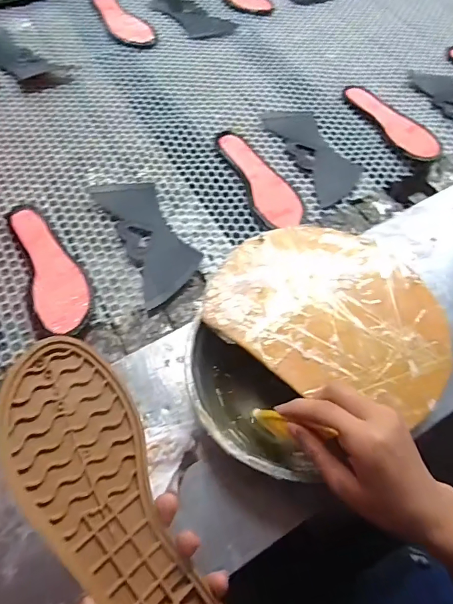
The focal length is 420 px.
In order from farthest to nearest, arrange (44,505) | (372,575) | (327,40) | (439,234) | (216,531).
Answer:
(327,40), (439,234), (372,575), (216,531), (44,505)

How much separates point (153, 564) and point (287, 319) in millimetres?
236

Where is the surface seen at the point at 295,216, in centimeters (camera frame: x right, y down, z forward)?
(10.0, -12.3, 59.9)

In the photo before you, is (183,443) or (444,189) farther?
(444,189)

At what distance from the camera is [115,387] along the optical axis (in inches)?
11.94

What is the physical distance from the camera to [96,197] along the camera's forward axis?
617 millimetres

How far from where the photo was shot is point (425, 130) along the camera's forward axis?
0.688 meters

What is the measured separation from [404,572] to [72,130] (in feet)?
2.469

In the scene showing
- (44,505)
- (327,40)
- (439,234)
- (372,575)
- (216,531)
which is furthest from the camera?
(327,40)

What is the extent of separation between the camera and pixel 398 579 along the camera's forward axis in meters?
0.430

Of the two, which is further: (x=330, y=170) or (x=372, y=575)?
(x=330, y=170)

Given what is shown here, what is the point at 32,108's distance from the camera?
0.716 meters

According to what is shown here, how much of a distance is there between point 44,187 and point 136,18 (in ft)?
1.536

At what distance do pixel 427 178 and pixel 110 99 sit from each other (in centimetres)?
55.7

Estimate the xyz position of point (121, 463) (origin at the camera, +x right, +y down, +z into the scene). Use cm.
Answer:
(-7.1, 10.9, 28.6)

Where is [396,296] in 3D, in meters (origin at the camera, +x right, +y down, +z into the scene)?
(0.177, -0.006, 0.436)

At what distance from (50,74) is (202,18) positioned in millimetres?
339

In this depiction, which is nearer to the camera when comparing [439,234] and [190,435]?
[190,435]

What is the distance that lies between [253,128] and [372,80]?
0.894 feet

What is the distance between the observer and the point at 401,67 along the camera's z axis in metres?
0.798

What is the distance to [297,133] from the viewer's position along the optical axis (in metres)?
0.698

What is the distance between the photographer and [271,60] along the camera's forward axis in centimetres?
80.3

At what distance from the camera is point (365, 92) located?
2.434ft
